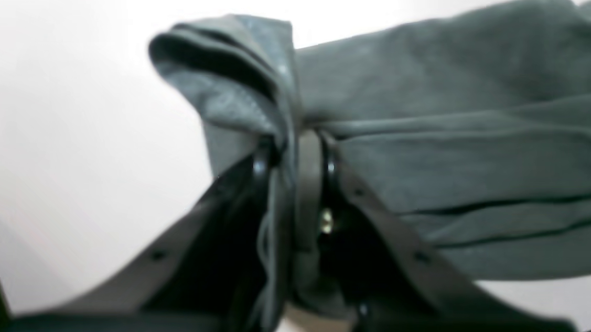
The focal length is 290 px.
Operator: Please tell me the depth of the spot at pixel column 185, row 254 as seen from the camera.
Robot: 6.2 centimeters.
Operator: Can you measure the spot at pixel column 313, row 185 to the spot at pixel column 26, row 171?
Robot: 31.3 centimeters.
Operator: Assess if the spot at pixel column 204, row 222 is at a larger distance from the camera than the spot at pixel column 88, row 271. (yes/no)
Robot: No.
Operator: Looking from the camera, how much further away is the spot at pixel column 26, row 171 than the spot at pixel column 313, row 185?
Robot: 16.5 centimeters.
